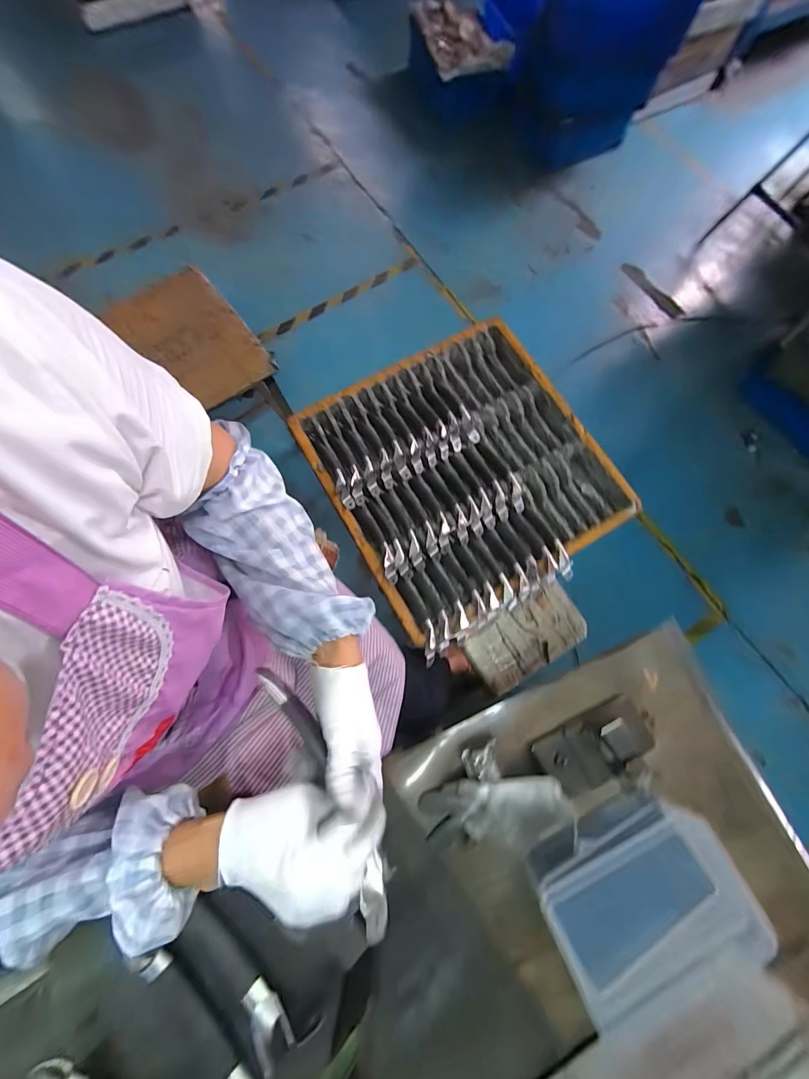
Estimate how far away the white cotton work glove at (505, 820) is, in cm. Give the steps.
Edge pixels: (419, 815), (574, 808)
True size ≈ 16.5 cm
Size in pixels = √((574 − 419)² + (815 − 808)²) = 155 px
Focal length ≈ 370 px
Depth = focal length × true size / size in pixels = 370 × 16.5 / 155 = 39.4 cm
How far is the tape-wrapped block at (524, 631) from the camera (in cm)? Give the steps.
Edge pixels: (476, 673), (574, 605)
True size ≈ 27.6 cm
Size in pixels = √((574 − 476)² + (673 − 605)²) = 119 px
Depth = focal length × true size / size in pixels = 370 × 27.6 / 119 = 85.8 cm
